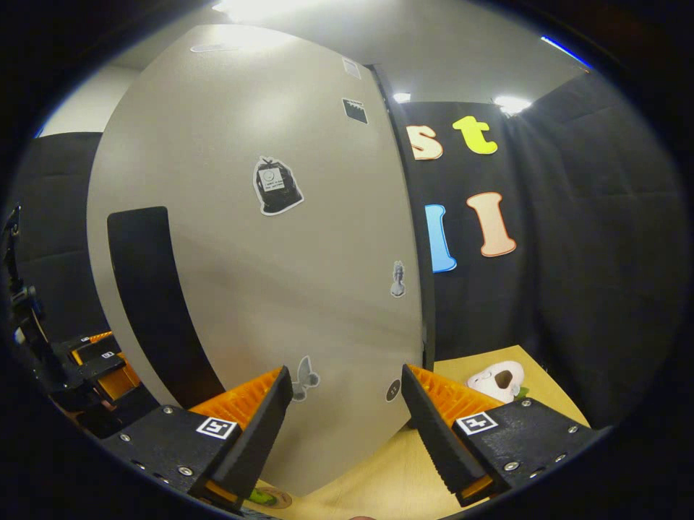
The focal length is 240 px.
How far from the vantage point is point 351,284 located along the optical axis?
241mm

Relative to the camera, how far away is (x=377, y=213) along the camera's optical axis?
0.28m

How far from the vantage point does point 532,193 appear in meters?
0.73

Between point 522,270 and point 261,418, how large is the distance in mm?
1029

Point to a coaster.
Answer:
[266, 497]

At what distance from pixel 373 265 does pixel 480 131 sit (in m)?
1.14

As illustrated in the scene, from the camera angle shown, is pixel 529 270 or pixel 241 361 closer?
pixel 241 361

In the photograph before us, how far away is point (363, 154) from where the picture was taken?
0.867 feet

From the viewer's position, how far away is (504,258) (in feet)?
2.58

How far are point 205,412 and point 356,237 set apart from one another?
0.734ft

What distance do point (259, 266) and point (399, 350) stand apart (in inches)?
9.83

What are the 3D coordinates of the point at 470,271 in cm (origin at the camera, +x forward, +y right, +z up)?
(82.3, 49.5, -4.8)

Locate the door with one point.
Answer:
(285, 239)

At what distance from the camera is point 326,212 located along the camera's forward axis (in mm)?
219

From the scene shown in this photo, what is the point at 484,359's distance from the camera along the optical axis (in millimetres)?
617

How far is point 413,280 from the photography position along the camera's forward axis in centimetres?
33.6

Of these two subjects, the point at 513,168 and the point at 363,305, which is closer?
the point at 363,305

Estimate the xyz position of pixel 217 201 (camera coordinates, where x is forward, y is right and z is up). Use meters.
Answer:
(0.141, -0.093, 0.049)

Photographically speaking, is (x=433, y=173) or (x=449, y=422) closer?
(x=449, y=422)
